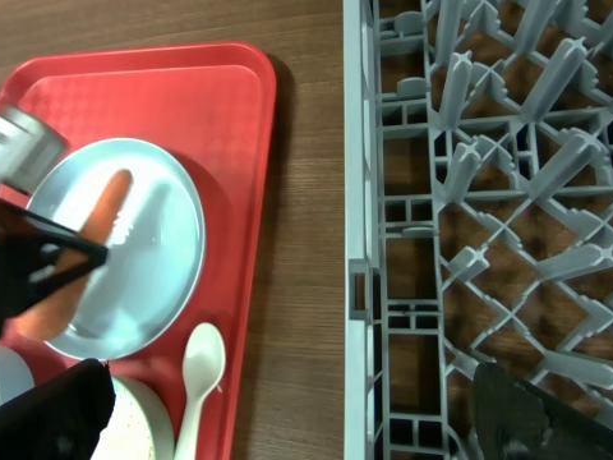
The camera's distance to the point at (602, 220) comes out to 9.4 in.
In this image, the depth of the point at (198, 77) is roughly 14.4 in.
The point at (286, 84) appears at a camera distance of 13.7 in.
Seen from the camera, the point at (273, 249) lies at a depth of 12.6 in.
